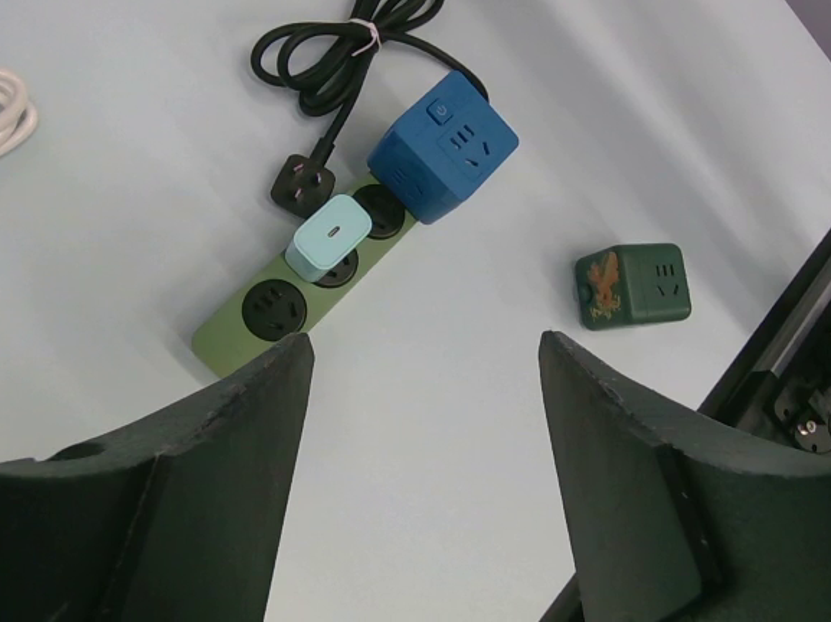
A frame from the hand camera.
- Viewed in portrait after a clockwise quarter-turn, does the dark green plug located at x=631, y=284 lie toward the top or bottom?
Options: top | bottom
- bottom
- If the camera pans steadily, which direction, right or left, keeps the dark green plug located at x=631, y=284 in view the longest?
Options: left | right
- right
